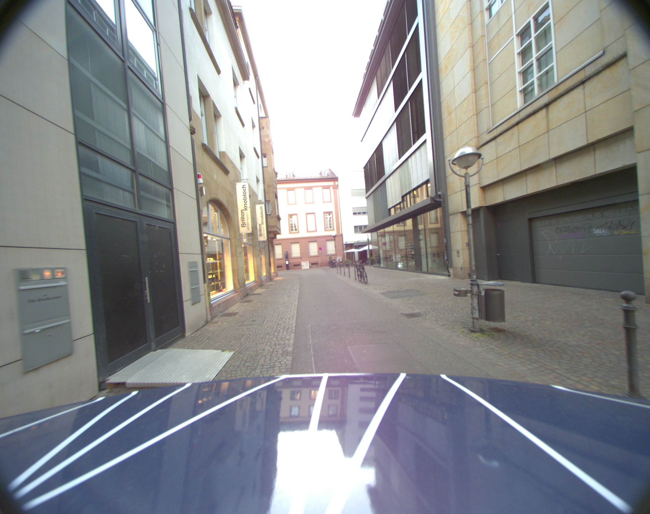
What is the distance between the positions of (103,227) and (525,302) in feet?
31.3

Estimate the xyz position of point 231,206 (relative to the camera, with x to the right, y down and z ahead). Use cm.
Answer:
(-386, -218, 934)

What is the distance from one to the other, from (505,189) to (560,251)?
2653 millimetres

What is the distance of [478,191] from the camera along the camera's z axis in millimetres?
9218

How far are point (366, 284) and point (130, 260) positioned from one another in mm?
10162

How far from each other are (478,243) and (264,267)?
13.3 m

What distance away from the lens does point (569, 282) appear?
699 cm

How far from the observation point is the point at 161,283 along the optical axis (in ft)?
13.9

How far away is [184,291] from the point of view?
4.90m

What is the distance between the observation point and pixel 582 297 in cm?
633

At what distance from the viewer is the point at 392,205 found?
1776 cm

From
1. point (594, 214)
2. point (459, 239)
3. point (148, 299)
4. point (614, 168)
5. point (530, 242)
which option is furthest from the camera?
point (459, 239)

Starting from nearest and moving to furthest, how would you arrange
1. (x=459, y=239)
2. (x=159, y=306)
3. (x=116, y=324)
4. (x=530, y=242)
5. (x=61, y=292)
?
(x=61, y=292)
(x=116, y=324)
(x=159, y=306)
(x=530, y=242)
(x=459, y=239)

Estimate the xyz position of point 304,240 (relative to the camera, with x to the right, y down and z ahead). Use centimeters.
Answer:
(-340, -289, 3499)

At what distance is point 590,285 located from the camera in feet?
21.2

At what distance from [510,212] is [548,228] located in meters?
1.42

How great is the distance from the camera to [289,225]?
114 ft

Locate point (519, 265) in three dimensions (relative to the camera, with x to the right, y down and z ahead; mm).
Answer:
(7148, 213, 8454)

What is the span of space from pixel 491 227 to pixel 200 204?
10.7 meters

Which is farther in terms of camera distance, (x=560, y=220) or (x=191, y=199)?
(x=560, y=220)

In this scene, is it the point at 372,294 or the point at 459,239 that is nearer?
the point at 372,294

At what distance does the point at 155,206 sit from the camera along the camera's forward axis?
14.9 feet

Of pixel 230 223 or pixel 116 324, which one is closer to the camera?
pixel 116 324
